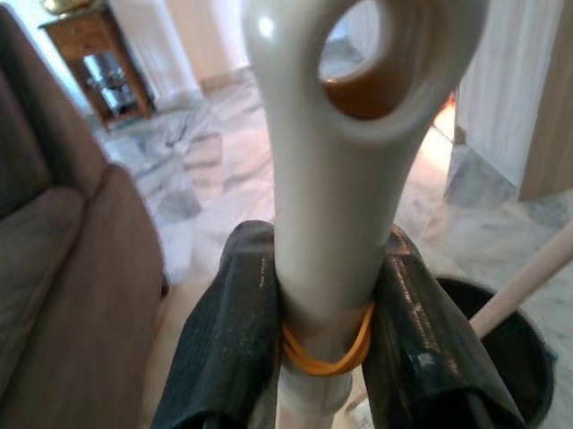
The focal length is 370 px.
I'd like the distance from the camera to the surface at (58, 85). (in millimetres)
868 mm
I'd like the distance from the camera to the surface at (380, 286). (in millimetres)
67 mm
I'd like the distance from the camera to the surface at (23, 106). (in millimetres)
810 mm
I'd like the distance from the camera to the surface at (341, 262). (in millimetres)
65 mm
I'd like the distance from the camera to the surface at (132, 277). (in millimetres)
862 mm
